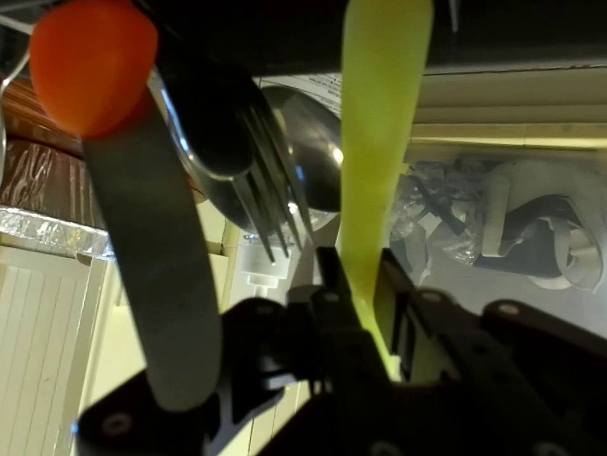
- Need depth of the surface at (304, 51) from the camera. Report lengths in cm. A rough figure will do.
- 16 cm.
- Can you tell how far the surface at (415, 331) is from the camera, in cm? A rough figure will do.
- 12 cm.
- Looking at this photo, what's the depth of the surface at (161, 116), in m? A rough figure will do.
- 0.13 m.
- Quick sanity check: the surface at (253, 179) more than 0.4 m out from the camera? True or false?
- False.
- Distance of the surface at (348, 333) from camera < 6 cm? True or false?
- False.
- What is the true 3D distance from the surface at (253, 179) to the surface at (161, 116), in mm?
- 39 mm.
